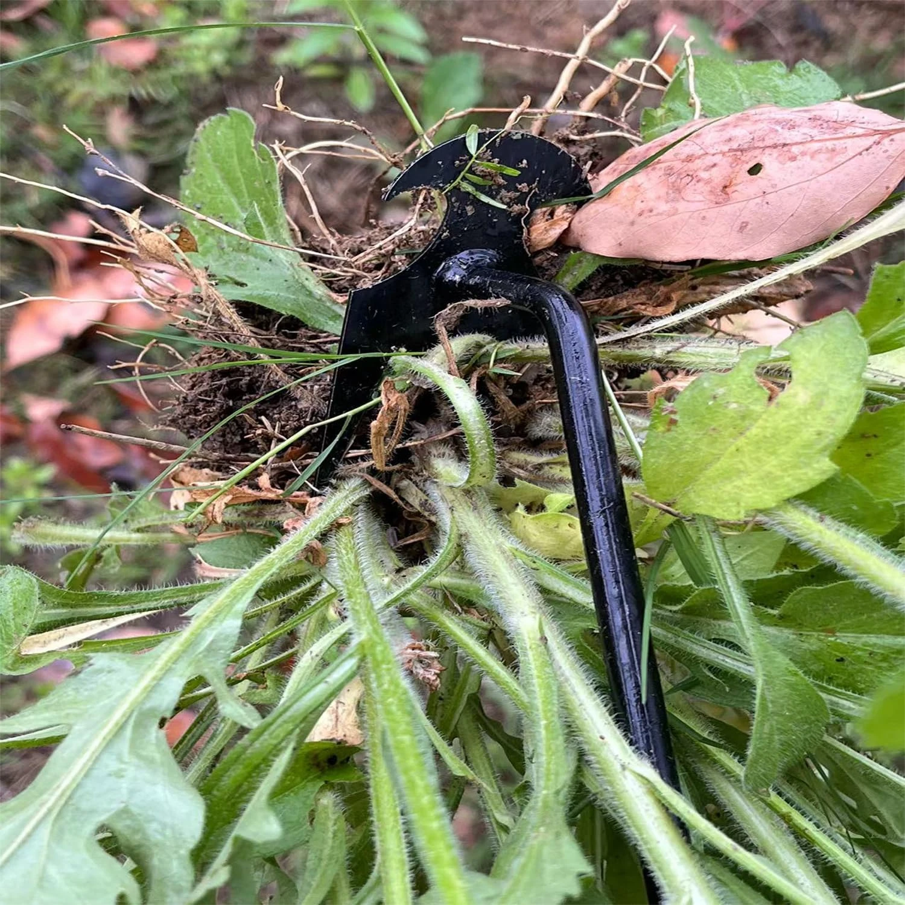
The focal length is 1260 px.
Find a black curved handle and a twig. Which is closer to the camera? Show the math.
Black curved handle: pixel (587, 484), depth ≈ 29.2 cm
Twig: pixel (172, 202), depth ≈ 35.1 cm
Depths: 29.2 < 35.1
Answer: black curved handle
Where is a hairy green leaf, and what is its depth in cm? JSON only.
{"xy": [774, 680], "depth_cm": 27.2}
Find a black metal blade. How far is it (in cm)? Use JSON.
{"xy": [458, 231], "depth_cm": 33.6}
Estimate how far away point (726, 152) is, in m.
0.323
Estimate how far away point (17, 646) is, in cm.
32.0
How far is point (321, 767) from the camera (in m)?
0.296
